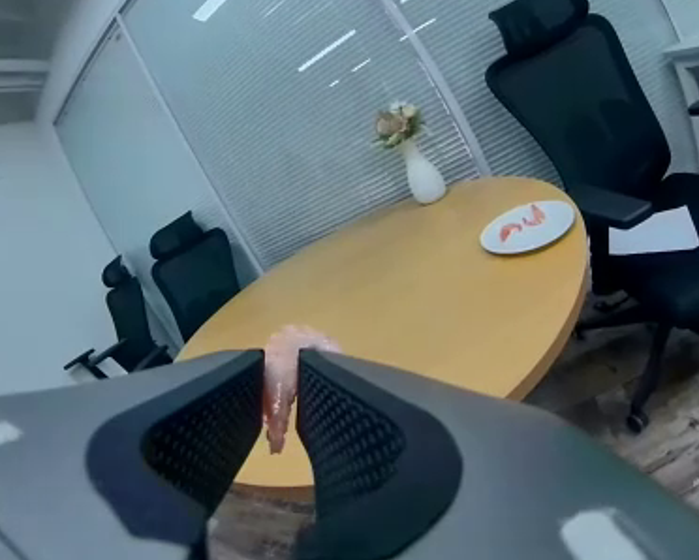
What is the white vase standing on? The wooden table
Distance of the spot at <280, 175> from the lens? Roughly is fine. Approximately 112 cm.
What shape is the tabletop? The tabletop has a rounded, oval-like shape.
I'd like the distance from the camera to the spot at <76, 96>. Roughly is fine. Approximately 104 cm.
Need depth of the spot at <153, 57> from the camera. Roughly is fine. Approximately 89 cm.
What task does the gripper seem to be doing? Moving a pinkish food-like piece
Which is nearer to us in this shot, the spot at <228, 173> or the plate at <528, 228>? The plate at <528, 228>.
